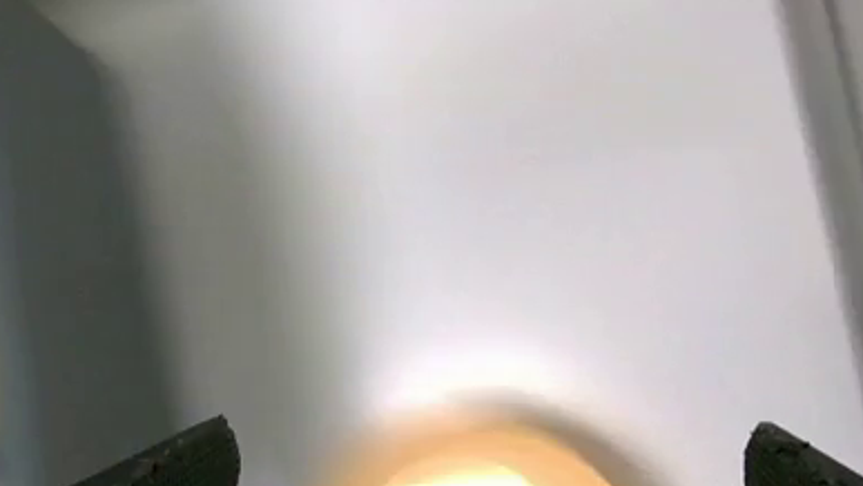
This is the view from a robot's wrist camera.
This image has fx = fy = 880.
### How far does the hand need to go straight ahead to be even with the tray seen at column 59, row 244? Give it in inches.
8.4 in

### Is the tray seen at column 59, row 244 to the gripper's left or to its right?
left

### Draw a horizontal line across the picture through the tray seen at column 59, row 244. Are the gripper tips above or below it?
below

